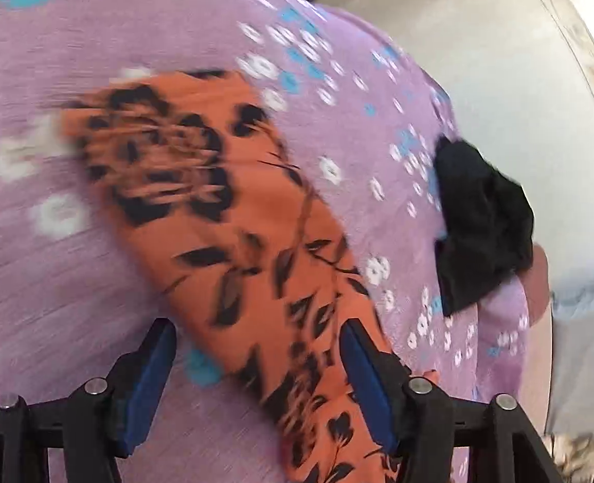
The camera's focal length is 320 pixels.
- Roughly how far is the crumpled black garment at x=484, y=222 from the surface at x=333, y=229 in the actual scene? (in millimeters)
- About 374 mm apart.
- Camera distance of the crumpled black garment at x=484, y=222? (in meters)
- The crumpled black garment at x=484, y=222 sits about 0.438 m away.
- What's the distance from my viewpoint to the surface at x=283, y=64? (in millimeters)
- About 252 mm.
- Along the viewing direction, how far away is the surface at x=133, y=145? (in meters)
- I'd say 0.115 m.
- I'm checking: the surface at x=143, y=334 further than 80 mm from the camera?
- yes
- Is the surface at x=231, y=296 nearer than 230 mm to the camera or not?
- yes
